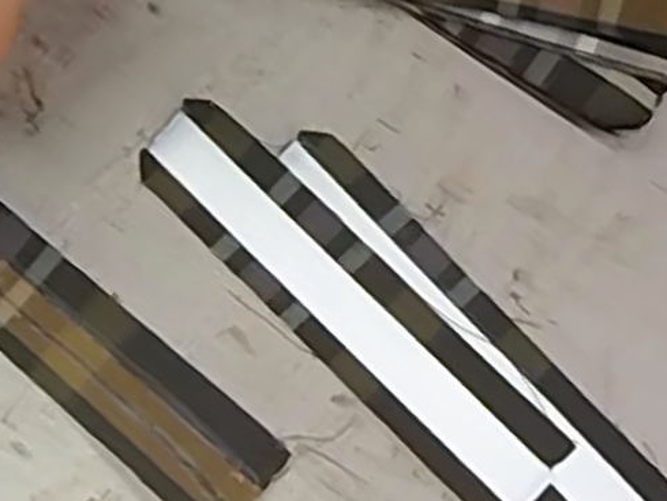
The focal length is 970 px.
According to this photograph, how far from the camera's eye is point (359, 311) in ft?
0.885

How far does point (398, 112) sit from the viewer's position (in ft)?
0.926

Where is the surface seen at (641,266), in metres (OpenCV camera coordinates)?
(0.085, 0.005, 0.271)

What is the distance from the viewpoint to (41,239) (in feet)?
0.897

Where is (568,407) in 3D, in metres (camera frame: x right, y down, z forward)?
(0.063, 0.043, 0.264)

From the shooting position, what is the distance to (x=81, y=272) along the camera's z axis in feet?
0.894

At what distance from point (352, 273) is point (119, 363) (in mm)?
69

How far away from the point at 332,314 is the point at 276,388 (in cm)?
2.6

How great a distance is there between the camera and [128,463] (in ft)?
0.853

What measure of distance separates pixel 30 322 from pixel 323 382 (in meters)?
0.083

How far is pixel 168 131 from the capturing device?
11.01 inches

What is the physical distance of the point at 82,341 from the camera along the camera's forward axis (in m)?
0.268

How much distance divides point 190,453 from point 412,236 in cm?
8.5

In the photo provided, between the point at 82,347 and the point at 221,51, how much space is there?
94mm

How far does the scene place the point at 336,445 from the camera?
265 millimetres

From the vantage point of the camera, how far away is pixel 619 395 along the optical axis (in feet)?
0.867

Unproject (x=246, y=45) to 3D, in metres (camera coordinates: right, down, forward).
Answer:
(-0.026, -0.060, 0.287)

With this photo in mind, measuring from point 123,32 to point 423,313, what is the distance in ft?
0.393
